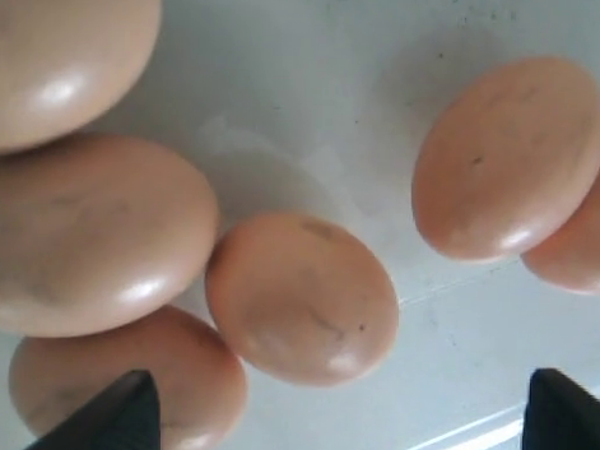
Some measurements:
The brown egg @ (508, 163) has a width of 58 mm.
